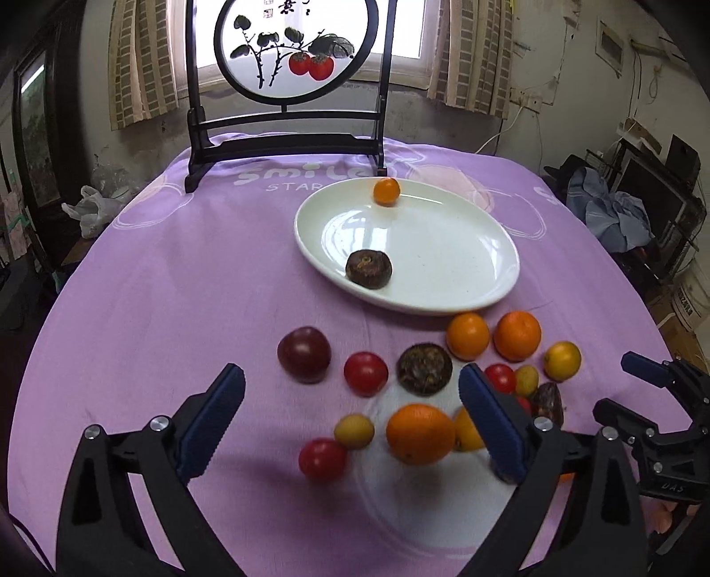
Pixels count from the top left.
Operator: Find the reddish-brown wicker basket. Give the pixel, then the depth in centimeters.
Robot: I'd need a view that shows the reddish-brown wicker basket, and this one doesn't.
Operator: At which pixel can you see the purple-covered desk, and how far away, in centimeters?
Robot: (147, 284), 24.3 centimetres
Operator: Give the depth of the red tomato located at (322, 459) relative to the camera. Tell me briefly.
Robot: Its depth is about 13.7 centimetres.
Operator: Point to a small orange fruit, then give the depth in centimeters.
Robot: (386, 190), 35.0 centimetres
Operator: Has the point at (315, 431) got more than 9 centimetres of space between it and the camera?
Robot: yes
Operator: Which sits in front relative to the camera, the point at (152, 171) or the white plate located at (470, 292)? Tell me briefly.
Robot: The nearer one is the white plate located at (470, 292).
